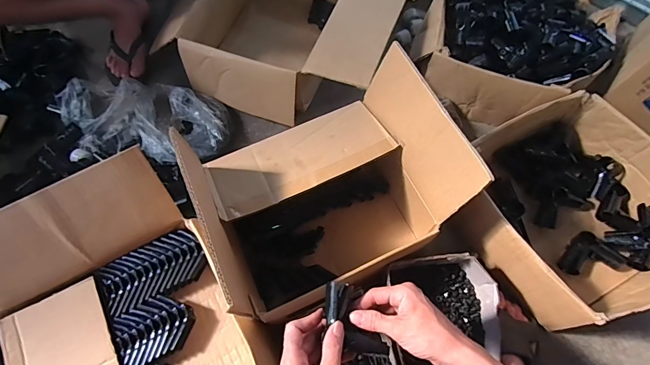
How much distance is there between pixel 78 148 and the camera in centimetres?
80.2

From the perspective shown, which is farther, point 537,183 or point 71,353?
point 537,183

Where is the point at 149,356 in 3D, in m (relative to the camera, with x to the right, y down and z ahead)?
(-0.259, 0.258, 0.558)

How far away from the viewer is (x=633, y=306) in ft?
1.890

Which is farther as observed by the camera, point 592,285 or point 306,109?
point 306,109

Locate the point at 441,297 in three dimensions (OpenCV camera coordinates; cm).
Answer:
(20.5, 20.4, 66.5)

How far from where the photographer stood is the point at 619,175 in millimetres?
712

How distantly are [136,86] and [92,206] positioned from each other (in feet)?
1.115

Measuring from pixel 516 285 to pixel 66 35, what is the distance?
46.31 inches

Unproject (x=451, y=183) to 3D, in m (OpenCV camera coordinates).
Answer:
(0.182, 0.002, 0.545)

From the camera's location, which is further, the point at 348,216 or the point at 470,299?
the point at 348,216

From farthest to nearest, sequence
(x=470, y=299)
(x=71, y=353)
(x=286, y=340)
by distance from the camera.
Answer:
1. (x=470, y=299)
2. (x=71, y=353)
3. (x=286, y=340)

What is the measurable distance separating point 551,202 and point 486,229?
0.160 meters

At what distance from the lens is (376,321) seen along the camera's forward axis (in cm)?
45.0

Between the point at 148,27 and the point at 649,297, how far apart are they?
1189 millimetres

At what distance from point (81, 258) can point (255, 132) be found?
0.404 meters

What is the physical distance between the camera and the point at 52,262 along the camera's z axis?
1.852 feet

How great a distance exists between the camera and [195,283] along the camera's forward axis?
0.618m

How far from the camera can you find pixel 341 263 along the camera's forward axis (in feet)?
2.350

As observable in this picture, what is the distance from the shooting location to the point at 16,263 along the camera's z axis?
0.552m

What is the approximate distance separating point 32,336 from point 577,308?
31.54 inches

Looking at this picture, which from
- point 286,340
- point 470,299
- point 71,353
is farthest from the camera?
point 470,299

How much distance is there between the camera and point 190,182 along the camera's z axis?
19.21 inches
